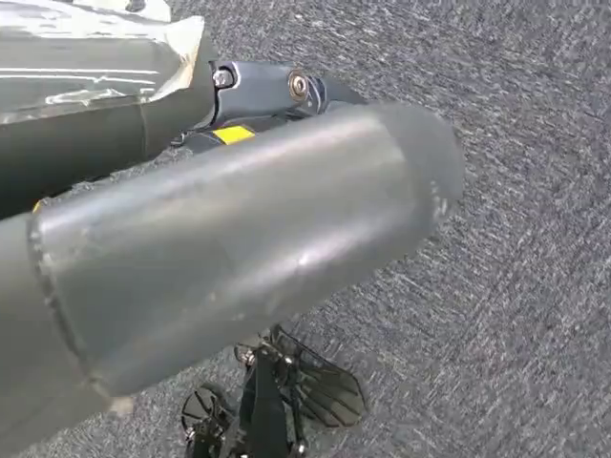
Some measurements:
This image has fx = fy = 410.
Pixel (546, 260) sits 0.163 metres from the camera.
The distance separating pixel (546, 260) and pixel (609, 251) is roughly 0.021 metres.
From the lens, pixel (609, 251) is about 0.157 metres away.
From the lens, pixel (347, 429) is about 0.189 metres away.
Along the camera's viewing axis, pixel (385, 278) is 0.183 metres out.
